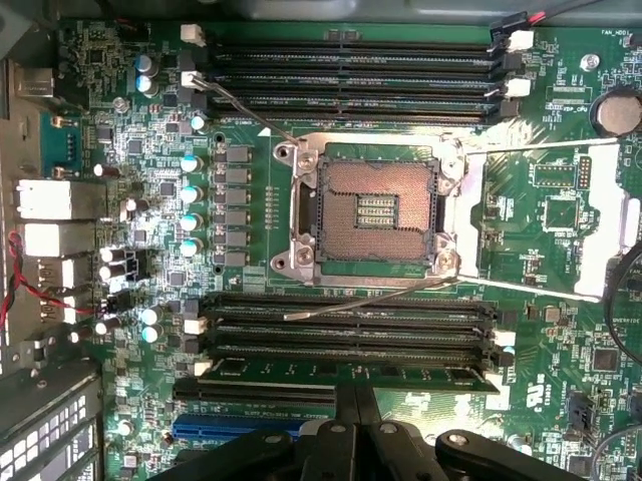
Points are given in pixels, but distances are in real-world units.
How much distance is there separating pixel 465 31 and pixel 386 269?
12.0 centimetres

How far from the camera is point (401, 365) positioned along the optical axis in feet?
0.661

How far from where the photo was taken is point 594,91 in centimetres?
19.0

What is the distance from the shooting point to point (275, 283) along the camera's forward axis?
0.668 feet

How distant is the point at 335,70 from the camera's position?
0.624 feet

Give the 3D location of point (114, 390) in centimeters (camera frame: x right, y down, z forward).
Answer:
(-11.1, 7.9, 21.2)

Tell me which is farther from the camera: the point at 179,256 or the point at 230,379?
the point at 179,256

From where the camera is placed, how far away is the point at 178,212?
202 mm

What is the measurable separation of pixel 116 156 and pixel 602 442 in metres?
0.293

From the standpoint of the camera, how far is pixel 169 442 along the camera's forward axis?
211 millimetres

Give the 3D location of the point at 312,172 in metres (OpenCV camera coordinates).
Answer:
(-0.004, -0.036, 0.196)

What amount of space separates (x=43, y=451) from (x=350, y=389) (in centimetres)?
14.1

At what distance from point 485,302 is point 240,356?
128 mm

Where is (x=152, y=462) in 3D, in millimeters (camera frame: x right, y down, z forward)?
(-92, 119, 214)

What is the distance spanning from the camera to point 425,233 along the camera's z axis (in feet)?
0.644

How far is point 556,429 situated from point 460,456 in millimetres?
152

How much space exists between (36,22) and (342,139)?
13.4 cm

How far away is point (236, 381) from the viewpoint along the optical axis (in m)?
0.177

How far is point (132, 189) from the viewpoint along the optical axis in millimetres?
202

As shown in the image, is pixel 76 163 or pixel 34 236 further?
pixel 76 163
